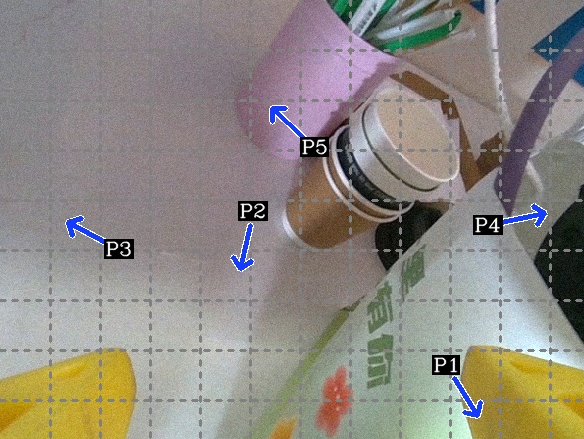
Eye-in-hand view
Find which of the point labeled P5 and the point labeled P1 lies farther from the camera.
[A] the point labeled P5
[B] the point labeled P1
A

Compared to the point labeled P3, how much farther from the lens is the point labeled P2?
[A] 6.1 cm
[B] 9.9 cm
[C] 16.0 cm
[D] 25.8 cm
A

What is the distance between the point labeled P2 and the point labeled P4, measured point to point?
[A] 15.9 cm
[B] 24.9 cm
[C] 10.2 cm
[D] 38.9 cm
B

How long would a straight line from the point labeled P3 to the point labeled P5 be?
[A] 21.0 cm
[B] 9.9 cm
A

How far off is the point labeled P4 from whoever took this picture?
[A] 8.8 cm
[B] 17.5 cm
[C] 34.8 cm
B

